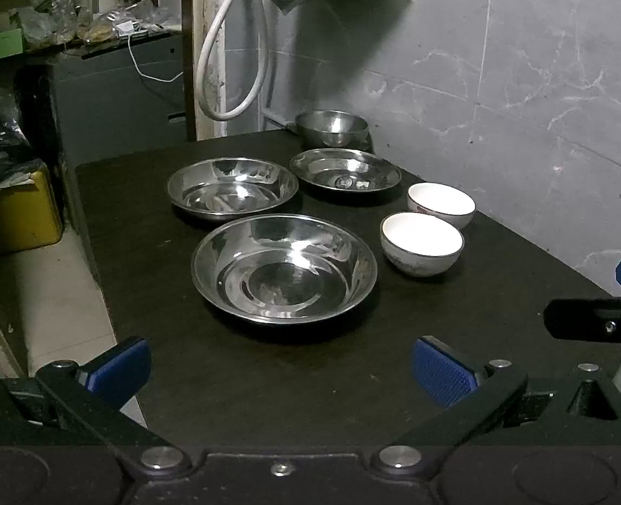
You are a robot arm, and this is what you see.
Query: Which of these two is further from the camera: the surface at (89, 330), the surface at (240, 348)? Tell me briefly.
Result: the surface at (89, 330)
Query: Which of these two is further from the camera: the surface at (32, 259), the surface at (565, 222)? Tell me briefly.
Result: the surface at (32, 259)
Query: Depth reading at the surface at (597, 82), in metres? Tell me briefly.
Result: I'd estimate 0.346 meters.
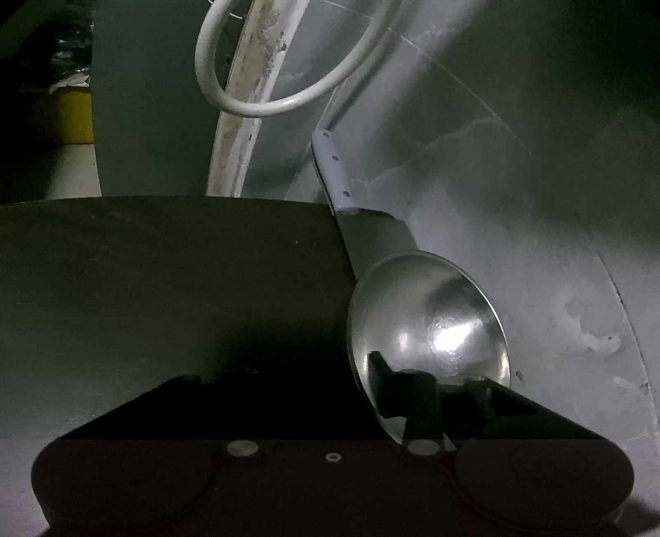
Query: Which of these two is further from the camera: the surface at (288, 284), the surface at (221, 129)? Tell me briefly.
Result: the surface at (221, 129)
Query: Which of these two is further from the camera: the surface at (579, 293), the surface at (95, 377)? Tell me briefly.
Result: the surface at (579, 293)
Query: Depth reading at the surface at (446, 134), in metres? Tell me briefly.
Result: I'd estimate 0.236 meters.
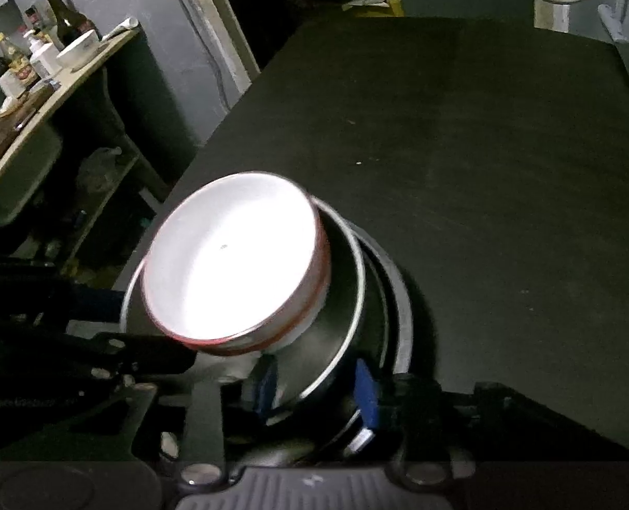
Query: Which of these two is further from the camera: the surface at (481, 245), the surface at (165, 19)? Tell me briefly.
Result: the surface at (165, 19)
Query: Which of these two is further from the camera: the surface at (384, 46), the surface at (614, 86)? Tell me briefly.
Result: the surface at (384, 46)
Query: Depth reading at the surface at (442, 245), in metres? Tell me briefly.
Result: I'd estimate 0.232 meters.
